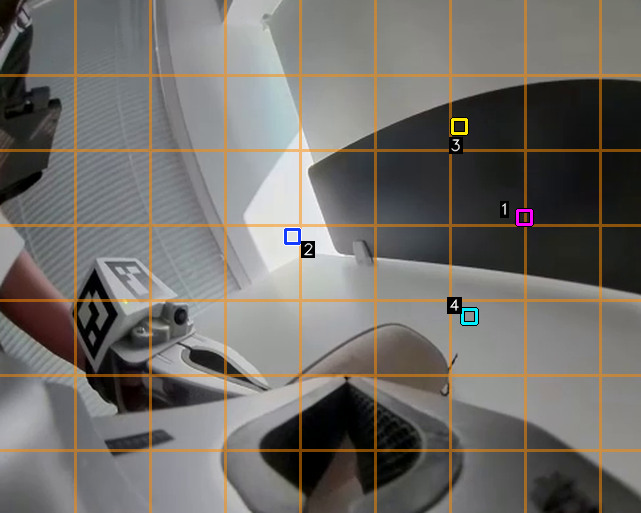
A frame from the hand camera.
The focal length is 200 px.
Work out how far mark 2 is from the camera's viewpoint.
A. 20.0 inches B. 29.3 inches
B. 29.3 inches
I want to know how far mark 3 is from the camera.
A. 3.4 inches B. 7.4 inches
B. 7.4 inches
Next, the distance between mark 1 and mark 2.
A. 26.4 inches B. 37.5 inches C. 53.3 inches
A. 26.4 inches
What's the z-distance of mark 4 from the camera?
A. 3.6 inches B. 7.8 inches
B. 7.8 inches
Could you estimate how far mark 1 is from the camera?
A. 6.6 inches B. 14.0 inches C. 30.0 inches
A. 6.6 inches
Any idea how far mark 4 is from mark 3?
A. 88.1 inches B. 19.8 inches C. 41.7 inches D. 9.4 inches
D. 9.4 inches
